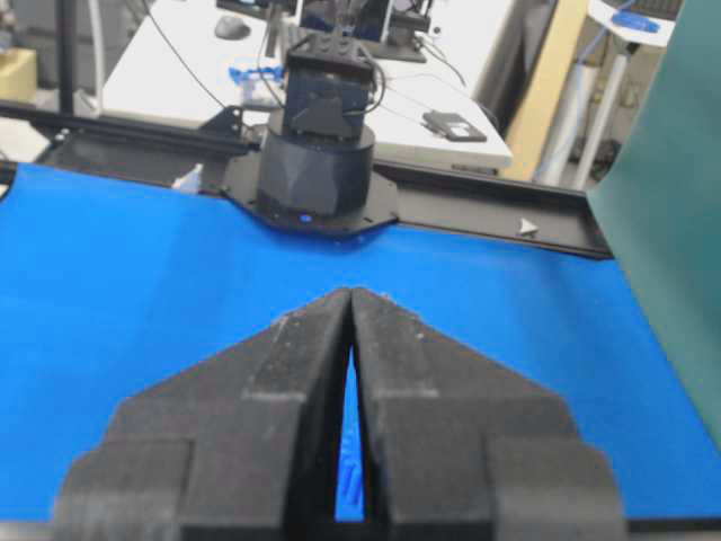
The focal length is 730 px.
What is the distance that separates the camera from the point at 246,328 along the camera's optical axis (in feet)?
2.092

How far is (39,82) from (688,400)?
260.9cm

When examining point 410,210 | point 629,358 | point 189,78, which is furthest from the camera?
point 189,78

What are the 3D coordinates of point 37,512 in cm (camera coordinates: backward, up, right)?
(-44.0, -13.9, -19.1)

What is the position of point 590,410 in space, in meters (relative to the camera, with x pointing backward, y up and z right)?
(-0.640, -0.114, 0.206)

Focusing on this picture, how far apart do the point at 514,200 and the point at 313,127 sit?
37.5 centimetres

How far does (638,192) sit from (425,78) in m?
0.845

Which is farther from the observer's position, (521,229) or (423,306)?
(521,229)

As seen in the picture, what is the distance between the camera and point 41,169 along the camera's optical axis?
817 millimetres

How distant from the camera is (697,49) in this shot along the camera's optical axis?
67.1cm

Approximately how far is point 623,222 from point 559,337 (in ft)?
0.552

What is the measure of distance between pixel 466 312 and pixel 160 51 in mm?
890

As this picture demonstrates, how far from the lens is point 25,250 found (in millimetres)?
675

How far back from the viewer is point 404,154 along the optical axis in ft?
3.858

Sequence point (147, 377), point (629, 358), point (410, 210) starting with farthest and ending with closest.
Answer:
point (410, 210), point (629, 358), point (147, 377)

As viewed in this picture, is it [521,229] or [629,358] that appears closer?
[629,358]

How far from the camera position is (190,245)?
2.432 ft

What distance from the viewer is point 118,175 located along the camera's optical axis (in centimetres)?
86.7

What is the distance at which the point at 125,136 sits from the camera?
95.1 centimetres

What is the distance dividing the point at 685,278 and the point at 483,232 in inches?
10.94

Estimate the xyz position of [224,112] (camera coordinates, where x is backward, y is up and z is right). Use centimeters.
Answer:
(-99.4, 22.9, -17.8)

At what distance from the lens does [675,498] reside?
565 mm

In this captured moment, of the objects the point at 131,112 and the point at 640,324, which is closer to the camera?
the point at 640,324
